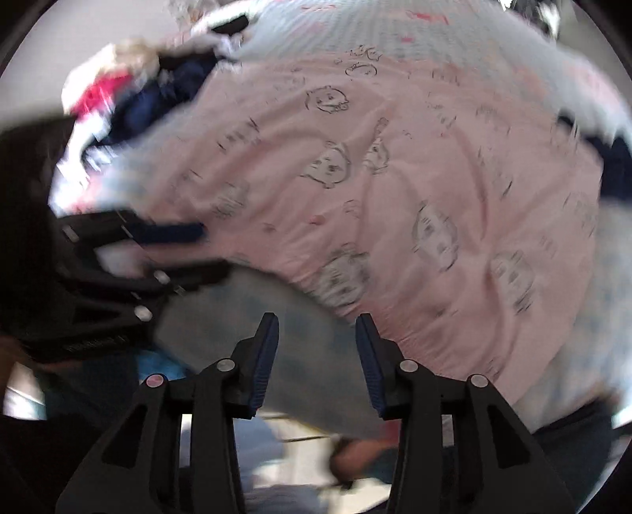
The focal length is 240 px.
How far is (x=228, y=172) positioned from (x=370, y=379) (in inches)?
6.95

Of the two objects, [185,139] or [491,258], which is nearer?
[491,258]

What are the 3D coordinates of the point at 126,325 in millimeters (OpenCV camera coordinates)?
(-77, 28, 76)

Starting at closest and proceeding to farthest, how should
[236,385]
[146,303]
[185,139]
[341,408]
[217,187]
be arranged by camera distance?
1. [236,385]
2. [146,303]
3. [341,408]
4. [217,187]
5. [185,139]

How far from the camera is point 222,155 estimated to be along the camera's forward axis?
192 mm

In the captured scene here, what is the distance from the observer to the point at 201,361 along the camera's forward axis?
139 millimetres

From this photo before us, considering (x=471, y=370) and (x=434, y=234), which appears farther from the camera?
(x=434, y=234)

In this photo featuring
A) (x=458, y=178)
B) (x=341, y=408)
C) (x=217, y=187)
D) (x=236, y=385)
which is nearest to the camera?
(x=236, y=385)

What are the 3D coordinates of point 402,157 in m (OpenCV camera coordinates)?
(0.065, -0.073, 0.157)

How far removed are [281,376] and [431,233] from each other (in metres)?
0.122

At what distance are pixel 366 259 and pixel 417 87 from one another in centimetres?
22.8

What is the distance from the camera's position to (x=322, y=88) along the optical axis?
0.713 ft

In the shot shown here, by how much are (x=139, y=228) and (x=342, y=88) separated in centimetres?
23.2

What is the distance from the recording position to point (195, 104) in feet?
0.854

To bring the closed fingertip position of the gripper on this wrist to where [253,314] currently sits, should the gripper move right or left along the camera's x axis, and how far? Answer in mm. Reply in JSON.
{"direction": "left", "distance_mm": 37}

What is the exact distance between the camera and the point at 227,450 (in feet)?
0.140

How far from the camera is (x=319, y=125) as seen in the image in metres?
0.185

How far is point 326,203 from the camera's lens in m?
0.153

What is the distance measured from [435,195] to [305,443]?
0.564ft

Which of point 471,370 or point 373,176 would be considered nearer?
point 471,370

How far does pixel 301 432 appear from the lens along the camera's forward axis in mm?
112

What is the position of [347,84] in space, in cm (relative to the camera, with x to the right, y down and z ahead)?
(3.8, -19.1, 21.7)

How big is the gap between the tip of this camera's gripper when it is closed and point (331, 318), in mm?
11

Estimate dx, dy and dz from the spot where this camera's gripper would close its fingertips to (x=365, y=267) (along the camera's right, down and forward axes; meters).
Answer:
(0.029, -0.031, 0.006)

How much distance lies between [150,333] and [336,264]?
4.04 inches

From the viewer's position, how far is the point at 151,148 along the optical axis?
23.7 centimetres

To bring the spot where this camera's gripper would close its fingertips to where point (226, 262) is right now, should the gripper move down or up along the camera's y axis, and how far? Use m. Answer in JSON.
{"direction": "up", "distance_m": 0.034}
